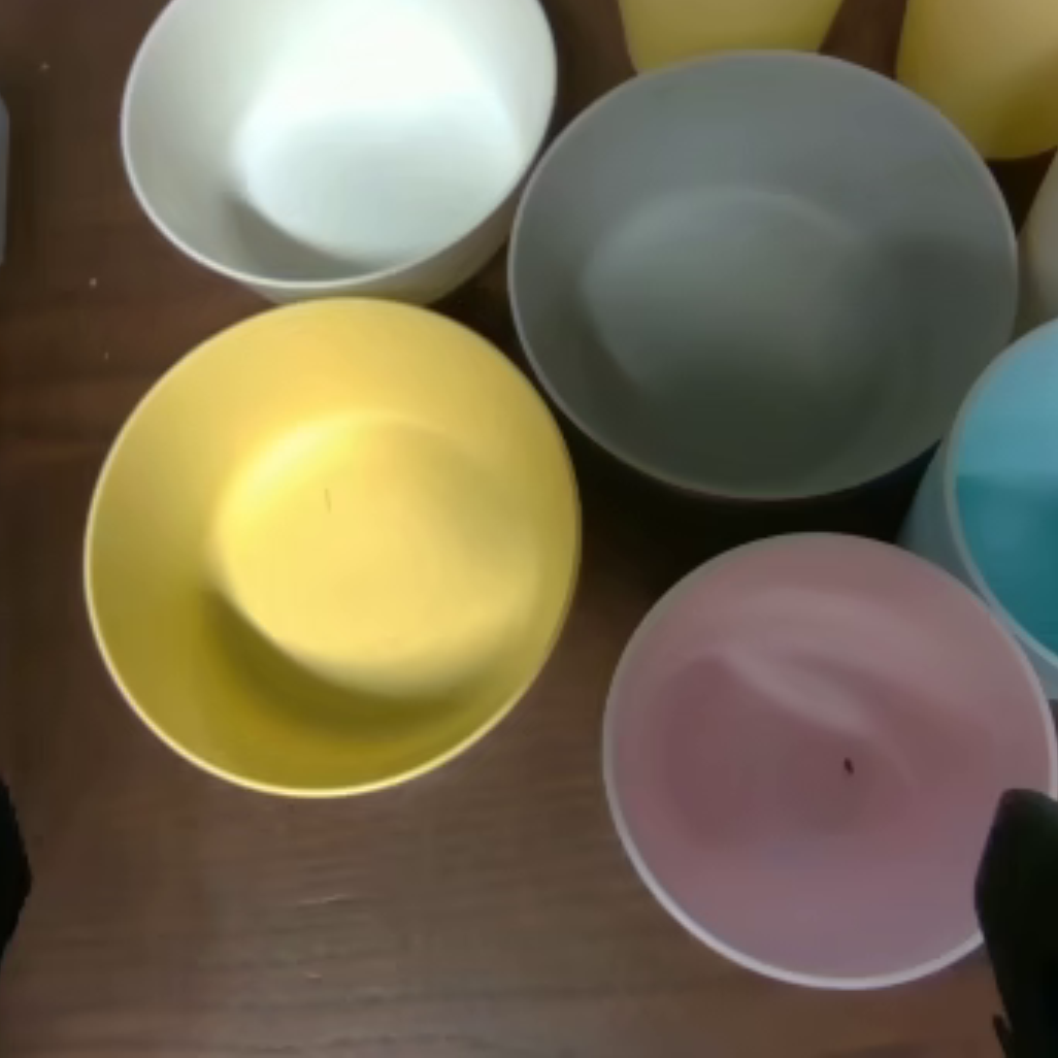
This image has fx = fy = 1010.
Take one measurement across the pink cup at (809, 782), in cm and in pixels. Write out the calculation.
Physical size: about 7.6 cm
Edges: (722, 950), (923, 563)
Apparent size = sqrt((923 - 722)^2 + (950 - 563)^2) = 436 px
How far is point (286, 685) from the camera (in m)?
0.27
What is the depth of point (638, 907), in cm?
24.5
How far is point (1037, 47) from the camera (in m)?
0.23
